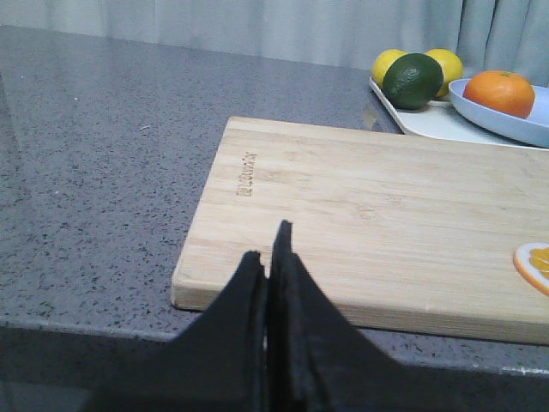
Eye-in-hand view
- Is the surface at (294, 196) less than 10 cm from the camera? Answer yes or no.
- No.
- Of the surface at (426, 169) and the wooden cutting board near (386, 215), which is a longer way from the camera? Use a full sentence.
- Comparing the wooden cutting board near (386, 215) and the surface at (426, 169), the more distant object is the surface at (426, 169).
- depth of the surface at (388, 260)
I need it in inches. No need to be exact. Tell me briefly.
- The surface at (388, 260) is at a depth of 9 in.
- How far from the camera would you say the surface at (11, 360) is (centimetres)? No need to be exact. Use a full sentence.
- In this image, the depth of the surface at (11, 360) is roughly 19 cm.
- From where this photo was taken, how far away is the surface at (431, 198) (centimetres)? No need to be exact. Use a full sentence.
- The range from the camera to the surface at (431, 198) is 30 cm.
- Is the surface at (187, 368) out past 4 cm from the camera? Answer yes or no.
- Yes.
